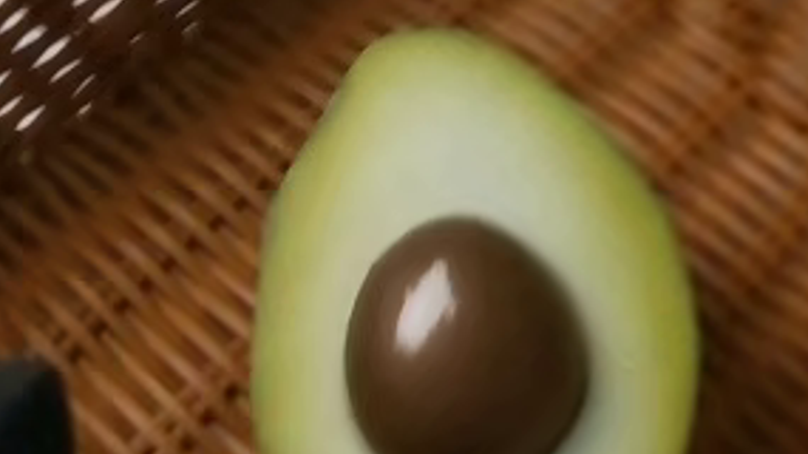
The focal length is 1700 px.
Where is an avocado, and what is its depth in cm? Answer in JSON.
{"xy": [477, 330], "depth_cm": 22.9}
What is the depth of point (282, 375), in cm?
24.0
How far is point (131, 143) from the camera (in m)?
0.299
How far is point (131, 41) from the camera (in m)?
0.301
